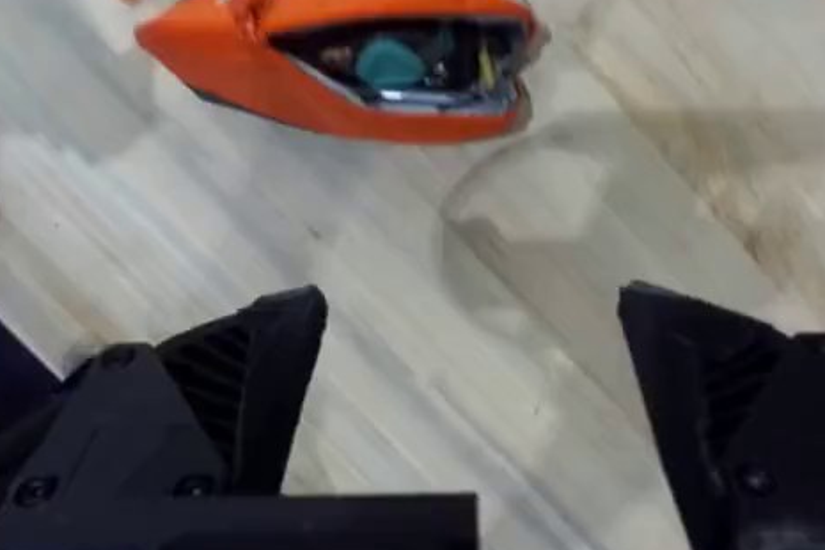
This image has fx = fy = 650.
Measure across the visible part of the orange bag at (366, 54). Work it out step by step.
Physical size ~ 22.3 cm
Endpoints: (137, 34), (520, 69)
Apparent size = sqrt((520 - 137)**2 + (69 - 34)**2) = 385 px
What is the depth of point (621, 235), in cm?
43.3
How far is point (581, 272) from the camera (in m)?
0.442
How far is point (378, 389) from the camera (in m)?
0.478
